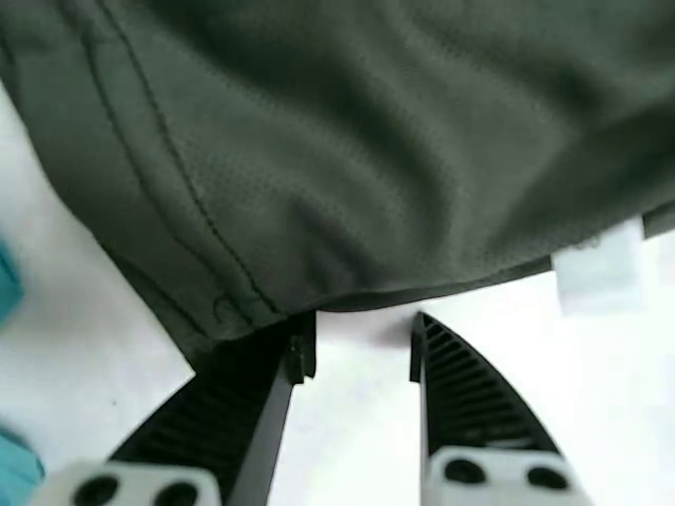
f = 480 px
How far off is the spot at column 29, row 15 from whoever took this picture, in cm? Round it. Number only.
9

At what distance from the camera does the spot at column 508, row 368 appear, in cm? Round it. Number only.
13

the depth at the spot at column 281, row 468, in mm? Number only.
141

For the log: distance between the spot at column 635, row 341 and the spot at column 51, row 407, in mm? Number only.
156

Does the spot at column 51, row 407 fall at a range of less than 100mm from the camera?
No.

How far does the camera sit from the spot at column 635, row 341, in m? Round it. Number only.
0.12

